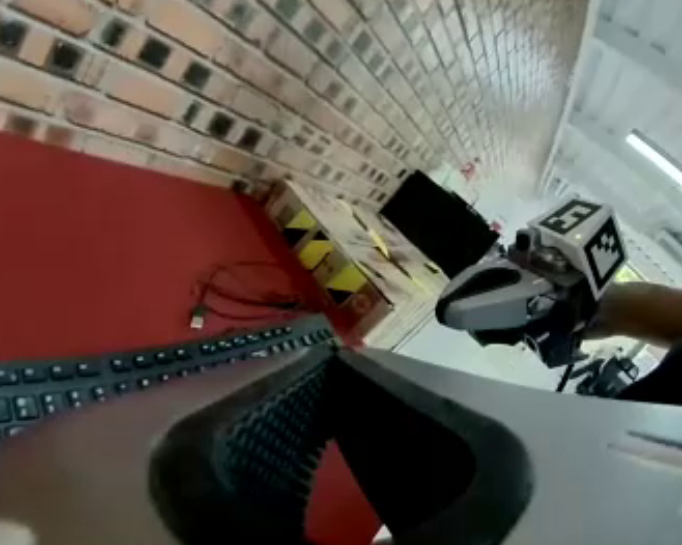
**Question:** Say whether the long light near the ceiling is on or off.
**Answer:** It is on

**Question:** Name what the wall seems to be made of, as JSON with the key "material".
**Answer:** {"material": "brick"}

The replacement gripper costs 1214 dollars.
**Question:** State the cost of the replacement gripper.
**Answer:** The replacement gripper costs 1214 dollars.

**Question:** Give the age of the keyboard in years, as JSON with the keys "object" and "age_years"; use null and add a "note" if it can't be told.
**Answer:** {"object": "keyboard", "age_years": null, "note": "The age can't be told from the photo."}

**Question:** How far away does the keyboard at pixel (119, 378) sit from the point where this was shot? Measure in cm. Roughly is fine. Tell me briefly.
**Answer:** I'd say 22 cm.

